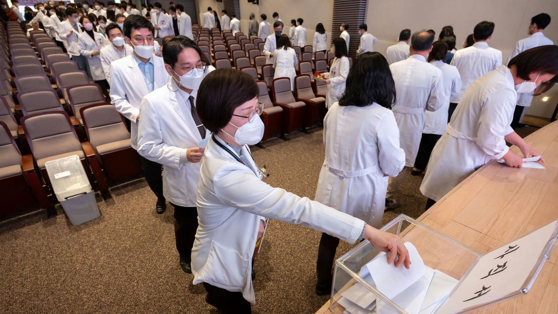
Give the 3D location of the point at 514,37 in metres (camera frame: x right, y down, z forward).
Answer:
(4.90, -2.48, 5.57)

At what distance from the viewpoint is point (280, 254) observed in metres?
2.33

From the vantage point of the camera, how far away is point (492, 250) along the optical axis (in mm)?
906

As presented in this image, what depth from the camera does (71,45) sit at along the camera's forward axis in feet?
19.6

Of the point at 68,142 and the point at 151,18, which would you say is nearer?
the point at 68,142

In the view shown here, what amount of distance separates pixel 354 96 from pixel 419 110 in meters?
1.67

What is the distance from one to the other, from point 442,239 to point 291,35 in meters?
10.2

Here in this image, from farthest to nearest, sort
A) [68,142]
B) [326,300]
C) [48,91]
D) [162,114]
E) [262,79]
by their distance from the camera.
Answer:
[262,79] → [48,91] → [68,142] → [326,300] → [162,114]

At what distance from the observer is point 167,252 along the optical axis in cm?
234

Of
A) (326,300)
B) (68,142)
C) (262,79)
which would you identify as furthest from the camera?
(262,79)

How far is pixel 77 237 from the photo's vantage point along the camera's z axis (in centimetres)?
249

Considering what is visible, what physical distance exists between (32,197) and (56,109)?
4.59 feet

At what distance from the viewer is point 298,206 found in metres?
0.92

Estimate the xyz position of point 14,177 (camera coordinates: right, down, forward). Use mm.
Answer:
(-2469, 195, 2506)

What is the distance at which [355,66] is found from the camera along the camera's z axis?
1.48 meters

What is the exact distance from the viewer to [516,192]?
160 centimetres

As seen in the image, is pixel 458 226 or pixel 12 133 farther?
pixel 12 133

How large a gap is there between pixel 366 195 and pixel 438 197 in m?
0.87

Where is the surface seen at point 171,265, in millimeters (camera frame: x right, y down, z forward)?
(-884, 897, 2213)

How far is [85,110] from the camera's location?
3100 millimetres

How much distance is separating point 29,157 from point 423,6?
28.0 feet

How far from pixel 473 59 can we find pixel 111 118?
470 cm
